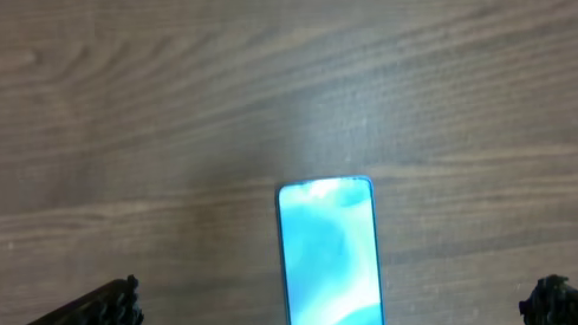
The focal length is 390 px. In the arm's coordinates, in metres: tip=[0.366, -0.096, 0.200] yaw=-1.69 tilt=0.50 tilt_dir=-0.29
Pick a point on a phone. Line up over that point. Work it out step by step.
Phone: pixel (325, 206)
Where the gripper would land: (296, 218)
Error right in the image ≈ 0.023 m
Error up in the image ≈ 0.010 m
Image right, in the arm's axes = (cos(yaw), sin(yaw)) = (cos(-1.69), sin(-1.69)) = (-0.119, -0.993)
Image up, in the arm's axes = (-sin(yaw), cos(yaw)) = (0.993, -0.119)
Move = error right * image right + error up * image up = 0.023 * (-0.119, -0.993) + 0.010 * (0.993, -0.119) = (0.007, -0.024) m
New position = tip + move = (0.366, -0.096) + (0.007, -0.024) = (0.373, -0.120) m
Length of the move = sqrt(0.007^2 + (-0.024)^2) = 0.025 m
Lined up already (within 0.02 m)? 0.025 >= 0.02, so no
